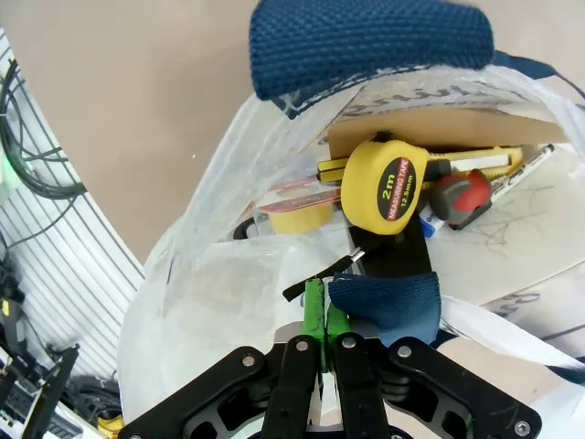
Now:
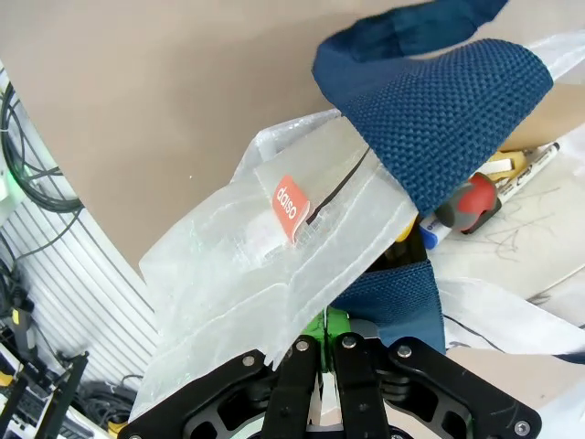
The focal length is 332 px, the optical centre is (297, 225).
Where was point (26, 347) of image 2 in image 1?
[15, 340]
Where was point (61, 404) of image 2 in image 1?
[50, 399]
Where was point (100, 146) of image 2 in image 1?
[106, 124]
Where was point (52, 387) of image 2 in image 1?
[41, 381]
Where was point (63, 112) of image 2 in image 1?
[70, 89]
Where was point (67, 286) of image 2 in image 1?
[59, 276]
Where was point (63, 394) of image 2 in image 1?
[52, 389]
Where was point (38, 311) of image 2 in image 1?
[29, 303]
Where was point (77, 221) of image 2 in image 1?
[72, 209]
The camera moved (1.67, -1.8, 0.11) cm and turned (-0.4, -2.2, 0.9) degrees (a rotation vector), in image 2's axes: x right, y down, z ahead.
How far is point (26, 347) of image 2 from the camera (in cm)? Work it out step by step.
Same point in image 1: (15, 340)
Lens distortion: too large to triangulate
Depth by eye ~ 56.0 cm
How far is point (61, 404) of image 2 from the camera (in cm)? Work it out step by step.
Same point in image 1: (50, 399)
Lens distortion: too large to triangulate
Depth by eye ~ 45.8 cm
